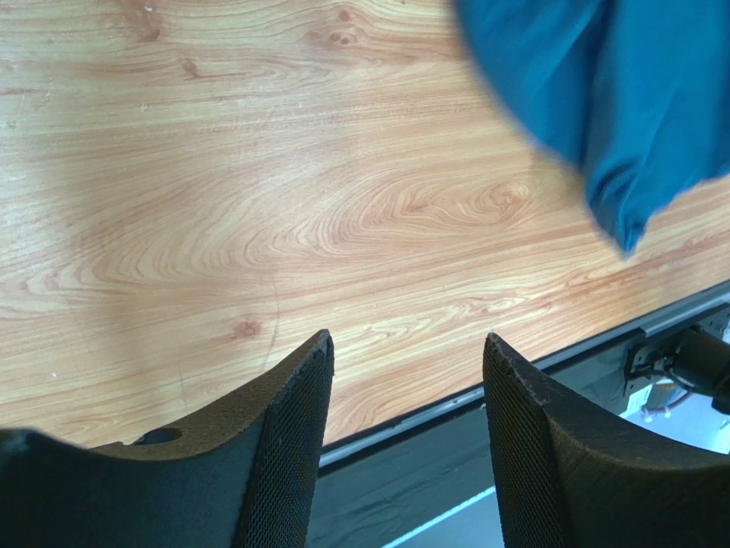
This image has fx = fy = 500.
Can you estimate how far the big teal-blue t-shirt seen at (658, 92) is from the bare wooden table seen at (145, 172) (centimeters)? -> approximately 35.1 cm
Is it point (383, 153) or point (24, 308) that's closer to the camera? -> point (24, 308)
What depth would a depth sensor at the camera report for the bare wooden table seen at (145, 172) (centimeters)? -> approximately 23.7 cm
Could you estimate how far the big teal-blue t-shirt seen at (658, 92) is from the camera (centimeters)? -> approximately 35.0 cm
Has point (37, 349) got more than 44 cm of space between it and the camera? (yes/no) -> no
Give me the depth of point (392, 384). Use centimeters. -> approximately 37.2 cm
